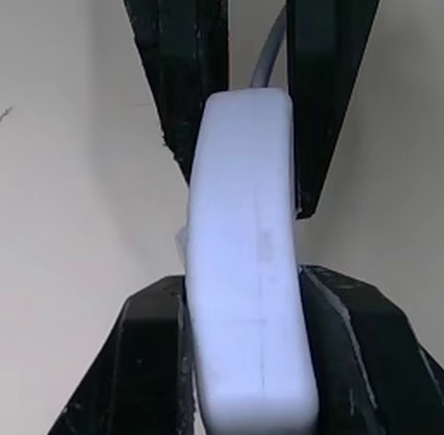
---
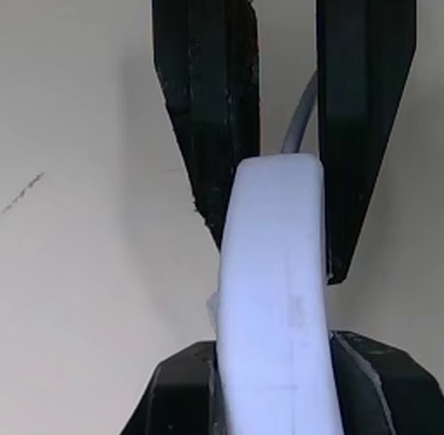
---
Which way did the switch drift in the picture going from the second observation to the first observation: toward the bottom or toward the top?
Toward the top.
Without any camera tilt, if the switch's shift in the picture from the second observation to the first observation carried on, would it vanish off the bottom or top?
Top.
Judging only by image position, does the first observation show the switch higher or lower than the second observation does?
Higher.
